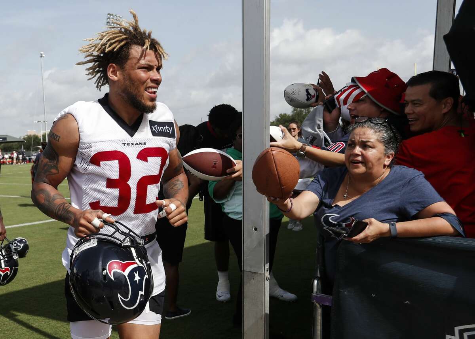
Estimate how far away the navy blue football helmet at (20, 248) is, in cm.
499.2
